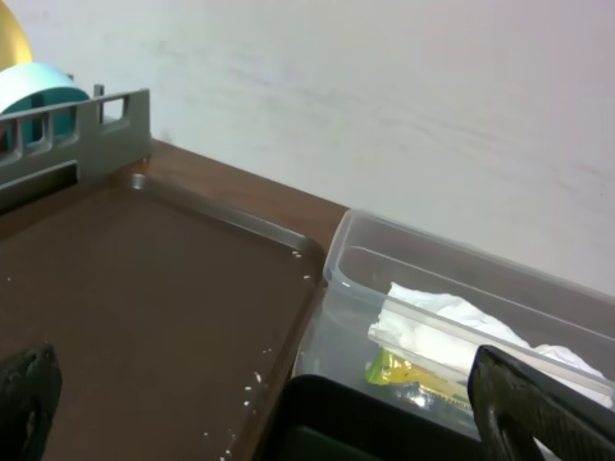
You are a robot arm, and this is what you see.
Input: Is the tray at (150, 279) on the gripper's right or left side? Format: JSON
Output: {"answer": "left"}
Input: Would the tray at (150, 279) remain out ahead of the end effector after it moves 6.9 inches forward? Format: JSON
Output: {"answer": true}
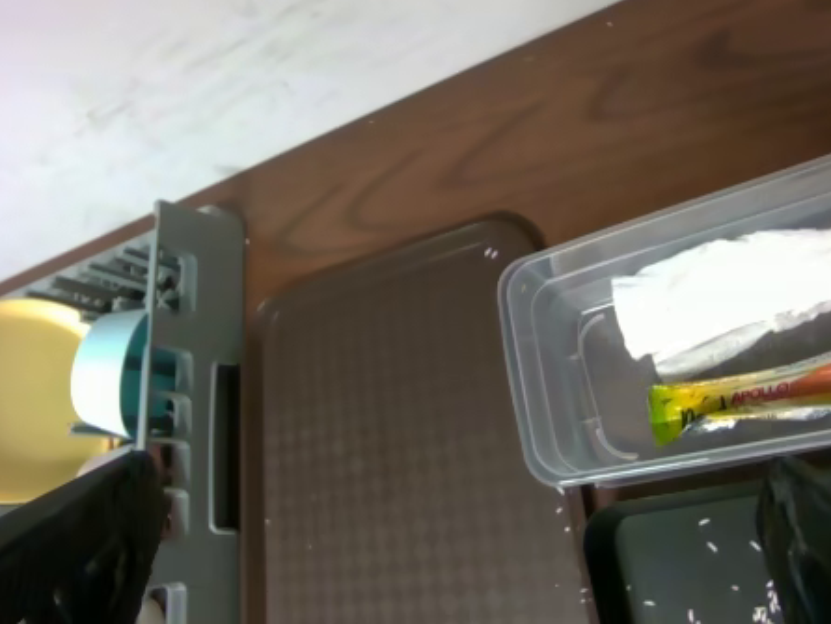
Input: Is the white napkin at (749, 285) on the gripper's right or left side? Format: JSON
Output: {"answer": "right"}
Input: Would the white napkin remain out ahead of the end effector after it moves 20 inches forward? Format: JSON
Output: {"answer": false}
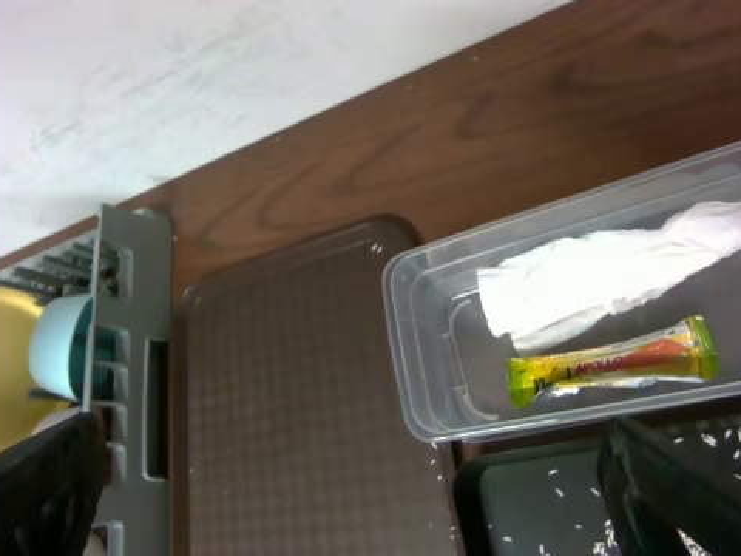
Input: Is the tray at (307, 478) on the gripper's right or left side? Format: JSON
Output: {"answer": "left"}
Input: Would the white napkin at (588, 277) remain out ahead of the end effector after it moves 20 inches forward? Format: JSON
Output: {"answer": false}
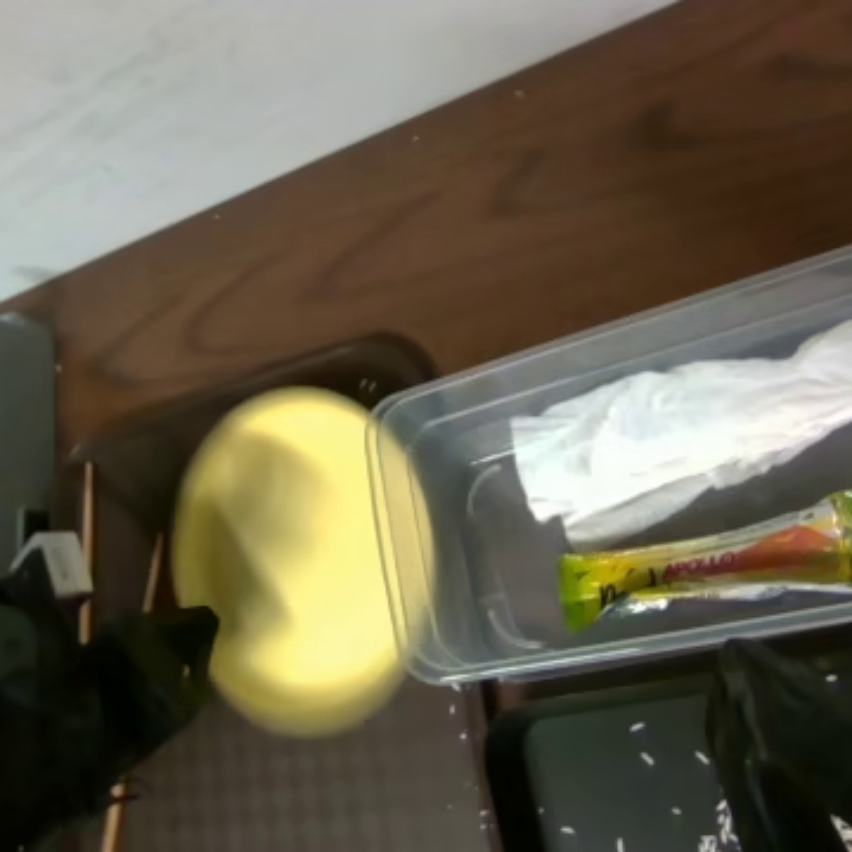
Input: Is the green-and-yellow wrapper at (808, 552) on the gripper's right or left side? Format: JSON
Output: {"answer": "right"}
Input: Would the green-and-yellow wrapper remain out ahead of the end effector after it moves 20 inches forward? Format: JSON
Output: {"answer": false}
